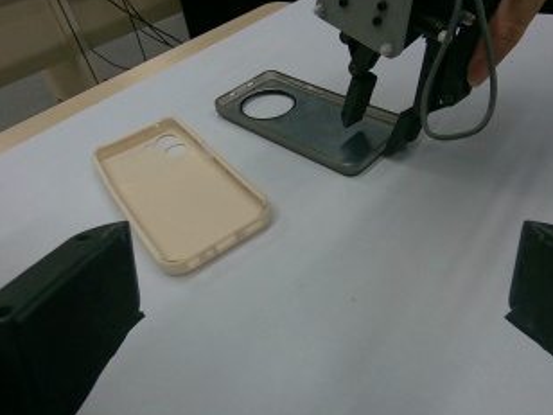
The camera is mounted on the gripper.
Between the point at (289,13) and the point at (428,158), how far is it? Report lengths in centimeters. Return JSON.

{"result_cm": 38.4}

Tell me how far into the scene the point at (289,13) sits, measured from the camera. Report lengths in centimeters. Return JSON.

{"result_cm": 56.6}

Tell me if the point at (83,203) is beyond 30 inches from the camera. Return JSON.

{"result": false}

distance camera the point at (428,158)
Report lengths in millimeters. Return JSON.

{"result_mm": 287}

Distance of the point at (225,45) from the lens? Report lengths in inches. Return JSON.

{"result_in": 19.9}

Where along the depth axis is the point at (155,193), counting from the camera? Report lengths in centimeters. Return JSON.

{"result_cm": 29.7}

